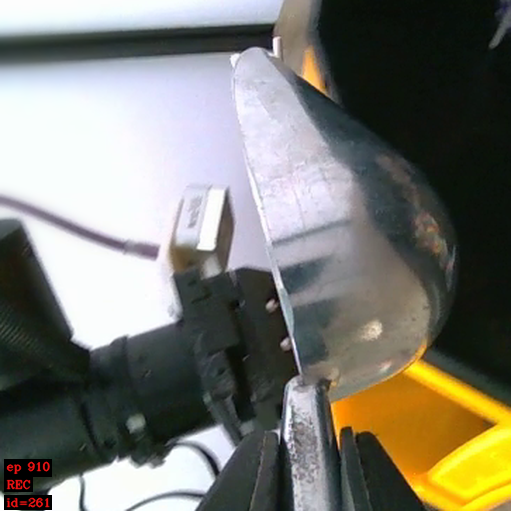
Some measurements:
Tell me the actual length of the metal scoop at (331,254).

Around 60 millimetres long.

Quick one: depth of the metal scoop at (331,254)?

Its depth is about 100 millimetres.

